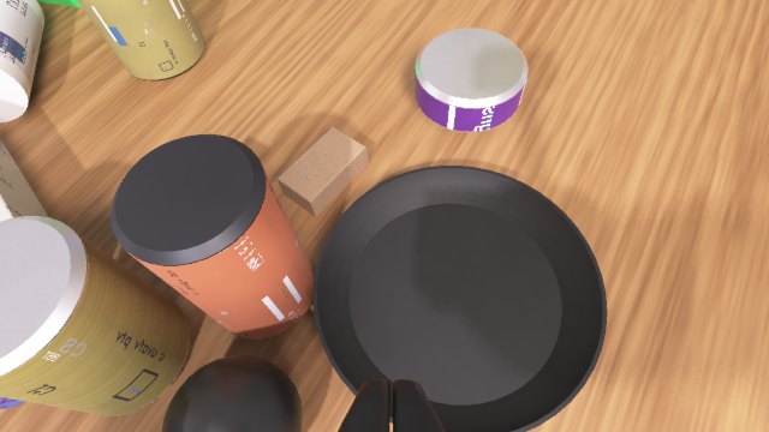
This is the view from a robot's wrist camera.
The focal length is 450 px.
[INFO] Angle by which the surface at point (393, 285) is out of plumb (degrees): 90
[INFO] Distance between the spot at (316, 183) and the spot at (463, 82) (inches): 5.1
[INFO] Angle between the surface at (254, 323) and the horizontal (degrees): 90
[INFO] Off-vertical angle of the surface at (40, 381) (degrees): 0
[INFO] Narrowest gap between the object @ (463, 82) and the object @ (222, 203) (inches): 5.7
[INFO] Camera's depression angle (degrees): 60
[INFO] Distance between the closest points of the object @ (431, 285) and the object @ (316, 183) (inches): 0.9
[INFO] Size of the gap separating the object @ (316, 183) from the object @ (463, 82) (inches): 2.4
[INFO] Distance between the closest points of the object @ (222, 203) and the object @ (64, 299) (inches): 0.7
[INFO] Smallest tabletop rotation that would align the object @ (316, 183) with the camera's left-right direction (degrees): 51
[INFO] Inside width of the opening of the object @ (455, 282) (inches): 6.5
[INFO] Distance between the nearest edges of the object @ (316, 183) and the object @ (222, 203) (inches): 1.1
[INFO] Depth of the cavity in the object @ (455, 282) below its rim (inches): 0.7
